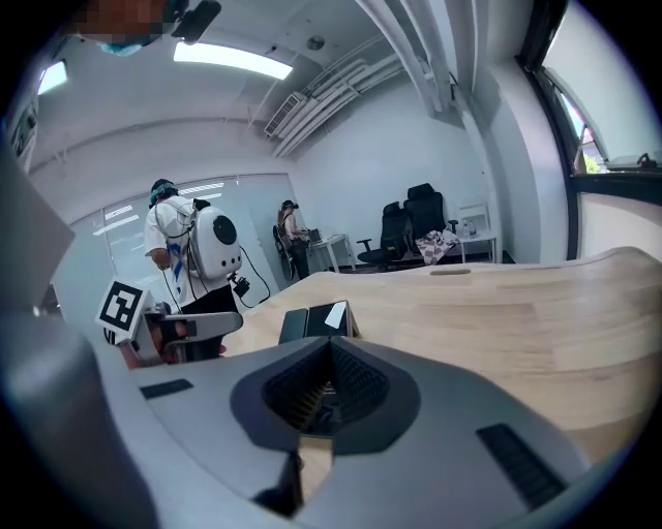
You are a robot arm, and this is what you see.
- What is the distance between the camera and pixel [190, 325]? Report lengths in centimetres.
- Approximately 14.2cm.
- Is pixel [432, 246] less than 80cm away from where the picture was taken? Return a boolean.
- False
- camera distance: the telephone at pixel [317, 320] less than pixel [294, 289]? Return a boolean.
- True
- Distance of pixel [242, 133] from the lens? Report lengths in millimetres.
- Approximately 2308mm.
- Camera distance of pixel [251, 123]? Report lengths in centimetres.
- Approximately 190.3cm.
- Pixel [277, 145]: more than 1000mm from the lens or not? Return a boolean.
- True
